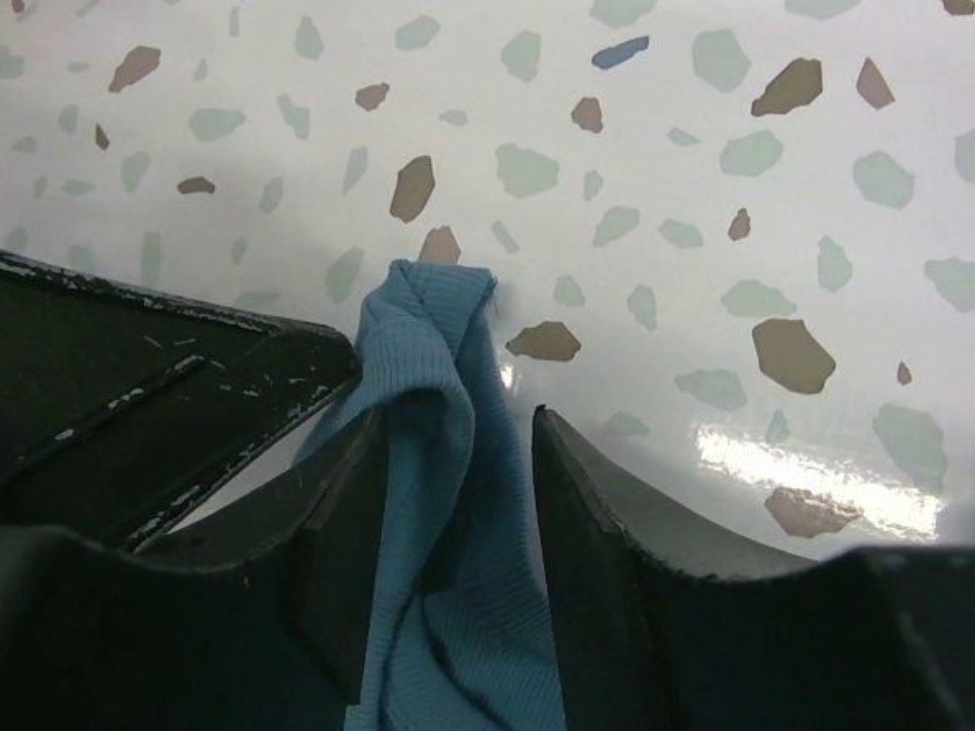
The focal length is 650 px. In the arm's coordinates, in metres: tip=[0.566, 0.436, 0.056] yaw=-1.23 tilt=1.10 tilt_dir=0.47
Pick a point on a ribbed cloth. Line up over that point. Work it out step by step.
Ribbed cloth: pixel (459, 648)
Going straight down, the gripper lands at: (463, 427)
Offset right in the picture ~ -0.005 m
Offset up in the picture ~ -0.054 m
Picture right, in the arm's axes = (cos(yaw), sin(yaw)) = (cos(-1.23), sin(-1.23)) = (0.334, -0.942)
Picture up, in the arm's axes = (-sin(yaw), cos(yaw)) = (0.942, 0.334)
Move = offset right * picture right + offset up * picture up = -0.005 * (0.334, -0.942) + (-0.054) * (0.942, 0.334) = (-0.053, -0.013) m
Target = tip + move = (0.566, 0.436) + (-0.053, -0.013) = (0.513, 0.423) m
Distance to move = sqrt((-0.053)**2 + (-0.013)**2) = 0.055 m
Lined up before the move (within 0.02 m)? 0.055 >= 0.02, so no
